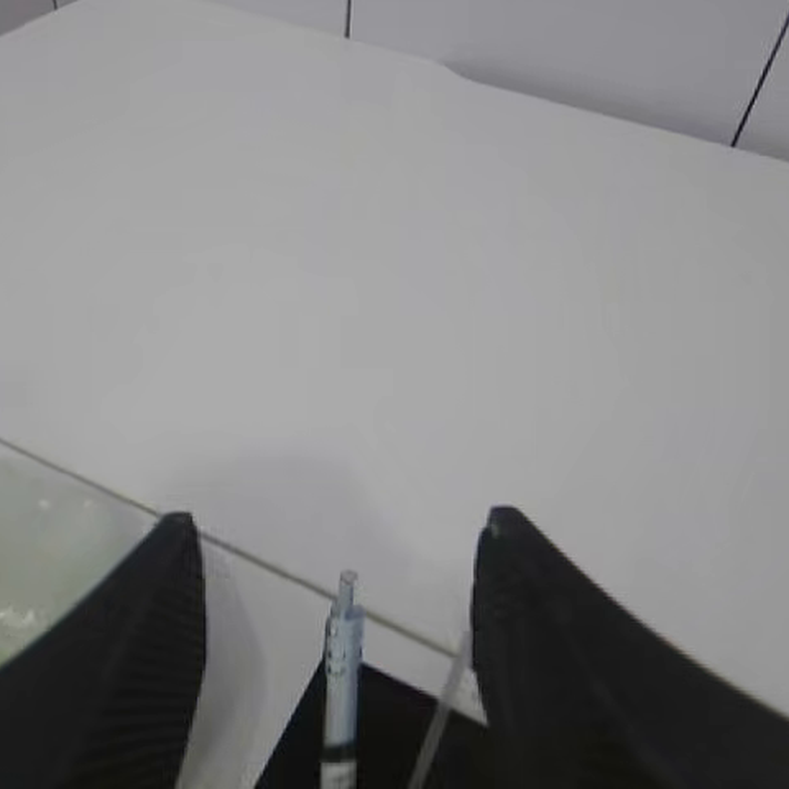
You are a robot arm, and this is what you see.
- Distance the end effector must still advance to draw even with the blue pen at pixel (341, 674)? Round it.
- ~3 inches
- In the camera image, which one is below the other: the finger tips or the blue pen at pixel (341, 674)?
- the blue pen at pixel (341, 674)
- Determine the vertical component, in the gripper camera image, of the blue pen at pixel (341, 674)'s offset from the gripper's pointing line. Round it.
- down 4 inches
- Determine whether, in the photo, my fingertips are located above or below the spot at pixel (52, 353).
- below
